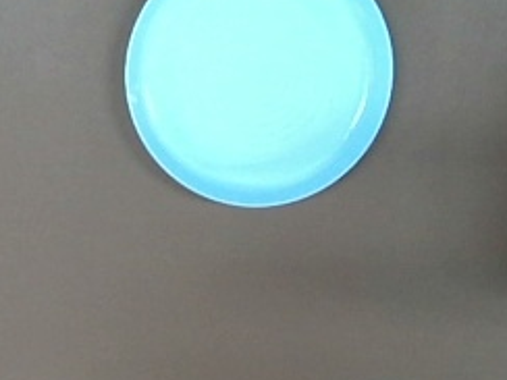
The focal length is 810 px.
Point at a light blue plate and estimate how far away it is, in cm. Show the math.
Pixel: (258, 55)
Opposite edges: (125, 72), (391, 72)
Span in pixels = 391 − 125 = 266 px
Actual span ≈ 18.4 cm
Distance from the camera = focal length × actual span / span in pixels = 810 × 18.4 / 266 = 56.0 cm
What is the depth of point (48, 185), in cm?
59.8
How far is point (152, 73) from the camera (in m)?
0.569
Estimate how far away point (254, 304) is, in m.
0.613
